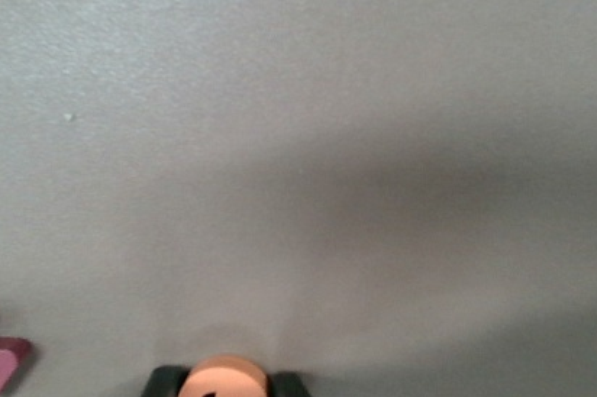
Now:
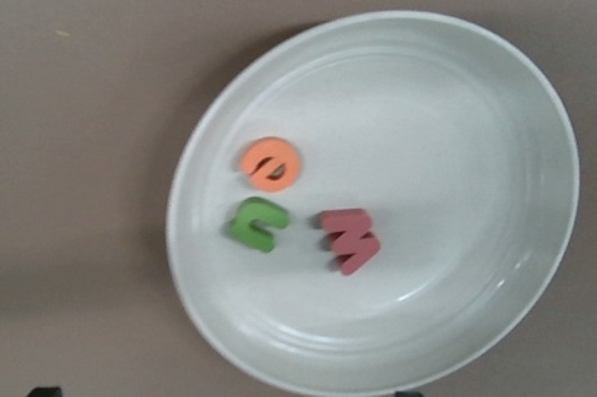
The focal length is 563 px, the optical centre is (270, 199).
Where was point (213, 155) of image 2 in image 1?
out of view
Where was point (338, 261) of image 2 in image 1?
out of view
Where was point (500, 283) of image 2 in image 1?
out of view
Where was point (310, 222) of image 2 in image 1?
out of view
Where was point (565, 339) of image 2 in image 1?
out of view
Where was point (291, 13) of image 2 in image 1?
out of view
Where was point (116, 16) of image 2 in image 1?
out of view
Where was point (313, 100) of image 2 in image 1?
out of view
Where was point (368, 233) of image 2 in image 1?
out of view
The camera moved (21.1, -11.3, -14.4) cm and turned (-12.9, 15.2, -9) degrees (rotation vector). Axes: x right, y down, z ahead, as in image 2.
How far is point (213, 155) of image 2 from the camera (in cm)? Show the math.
In image 1: out of view, so can't triangulate
Estimated depth: about 25.4 cm
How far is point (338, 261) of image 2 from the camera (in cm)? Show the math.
In image 1: out of view, so can't triangulate
Estimated depth: about 28.8 cm
